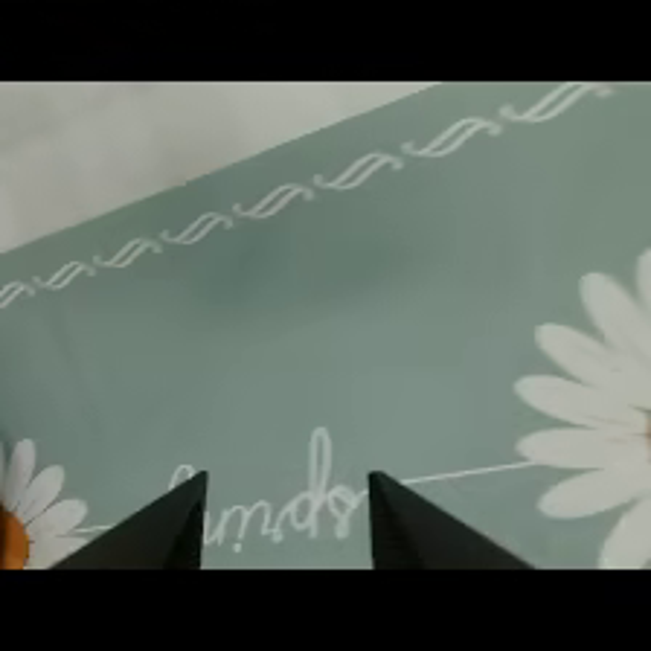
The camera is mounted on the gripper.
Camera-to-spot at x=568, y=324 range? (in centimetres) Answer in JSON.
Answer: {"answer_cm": 23.5}
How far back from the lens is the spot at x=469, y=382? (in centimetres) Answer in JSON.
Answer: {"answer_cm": 24.9}
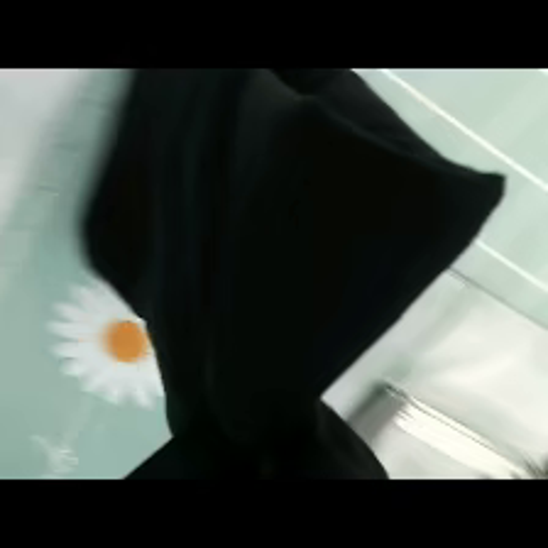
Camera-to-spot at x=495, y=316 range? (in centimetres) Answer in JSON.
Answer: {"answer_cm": 41.7}
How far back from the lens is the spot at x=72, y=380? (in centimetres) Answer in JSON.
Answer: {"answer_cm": 49.7}
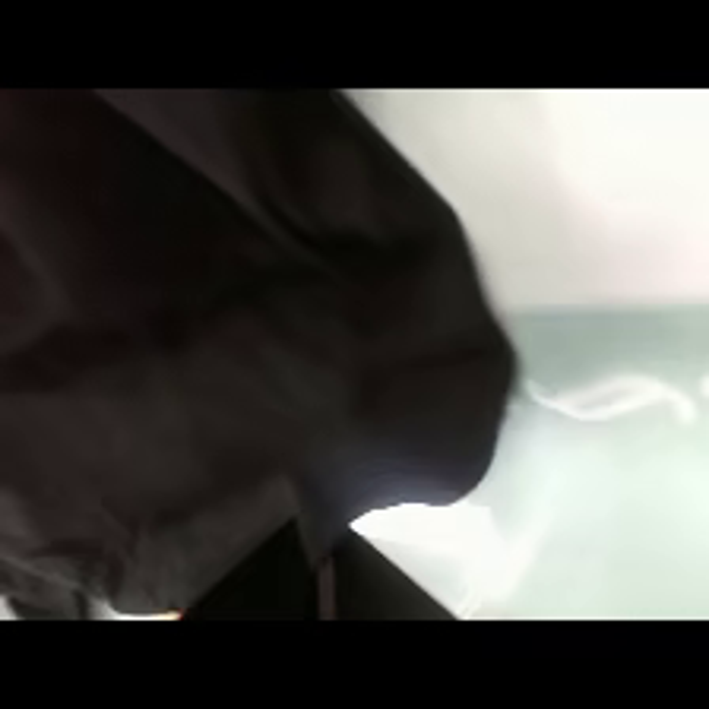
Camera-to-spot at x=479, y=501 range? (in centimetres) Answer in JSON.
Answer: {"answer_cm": 19.2}
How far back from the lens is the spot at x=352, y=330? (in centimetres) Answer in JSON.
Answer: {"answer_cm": 18.8}
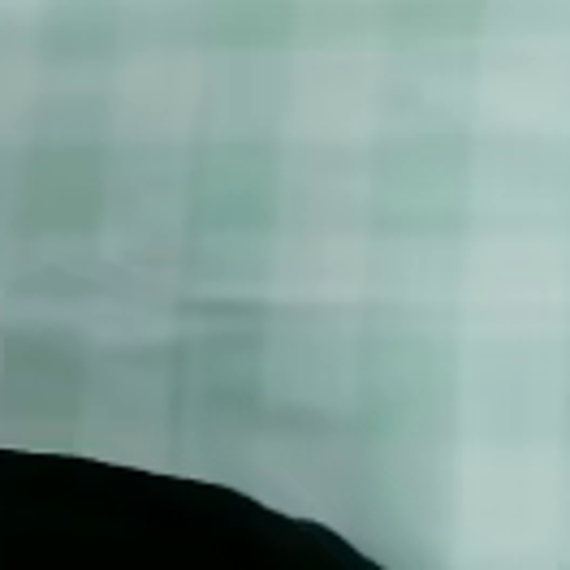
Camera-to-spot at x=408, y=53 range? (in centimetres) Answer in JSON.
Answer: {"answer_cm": 41.6}
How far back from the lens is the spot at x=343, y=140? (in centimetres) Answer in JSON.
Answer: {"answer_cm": 41.9}
